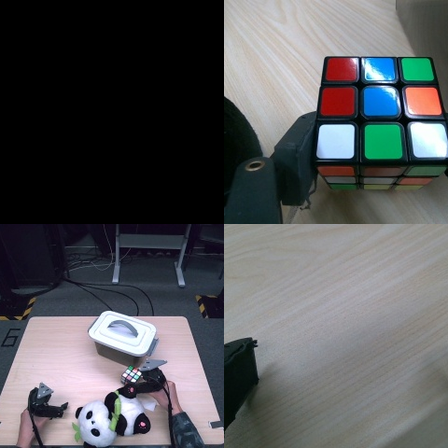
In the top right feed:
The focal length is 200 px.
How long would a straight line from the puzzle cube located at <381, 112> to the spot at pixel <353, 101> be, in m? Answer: 0.012 metres
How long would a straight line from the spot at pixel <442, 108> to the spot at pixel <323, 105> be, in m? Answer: 0.046 metres
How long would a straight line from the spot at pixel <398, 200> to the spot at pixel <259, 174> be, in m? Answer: 0.106 metres
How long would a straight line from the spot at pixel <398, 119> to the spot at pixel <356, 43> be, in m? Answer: 0.168 metres
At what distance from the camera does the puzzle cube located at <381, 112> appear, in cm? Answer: 7.5 centimetres
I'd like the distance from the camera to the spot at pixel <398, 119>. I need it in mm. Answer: 74 millimetres
